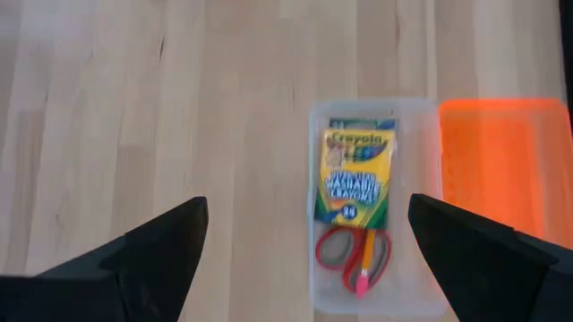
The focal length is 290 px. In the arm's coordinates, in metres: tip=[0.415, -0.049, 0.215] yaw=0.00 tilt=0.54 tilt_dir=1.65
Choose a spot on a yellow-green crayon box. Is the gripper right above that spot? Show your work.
Yellow-green crayon box: at (359, 174)
Where the gripper would land: (302, 212)
Offset right in the picture ≈ 0.054 m
Offset up in the picture ≈ 0.036 m
Picture right, in the arm's axes = (cos(yaw), sin(yaw)) = (cos(0.00), sin(0.00)) = (1.000, 0.000)
Picture up, in the arm's axes = (-sin(yaw), cos(yaw)) = (0.000, 1.000)
Move = offset right × picture right + offset up × picture up = 0.054 × (1.000, 0.000) + 0.036 × (0.000, 1.000) = (0.054, 0.036) m
New position = tip + move = (0.415, -0.049) + (0.054, 0.036) = (0.469, -0.013) m
Distance to move = √(0.054² + 0.036²) = 0.065 m
Lined up (within 0.02 m)? 0.065 ≥ 0.02, so no
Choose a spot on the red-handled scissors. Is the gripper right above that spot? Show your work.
Red-handled scissors: at (345, 255)
Where the gripper would land: (302, 212)
Offset right in the picture ≈ 0.045 m
Offset up in the picture ≈ -0.046 m
Picture right, in the arm's axes = (cos(yaw), sin(yaw)) = (cos(0.00), sin(0.00)) = (1.000, 0.000)
Picture up, in the arm's axes = (-sin(yaw), cos(yaw)) = (0.000, 1.000)
Move = offset right × picture right + offset up × picture up = 0.045 × (1.000, 0.000) + (-0.046) × (0.000, 1.000) = (0.045, -0.046) m
New position = tip + move = (0.415, -0.049) + (0.045, -0.046) = (0.460, -0.095) m
Distance to move = √(0.045² + (-0.046)²) = 0.064 m
Lined up (within 0.02 m)? 0.064 ≥ 0.02, so no
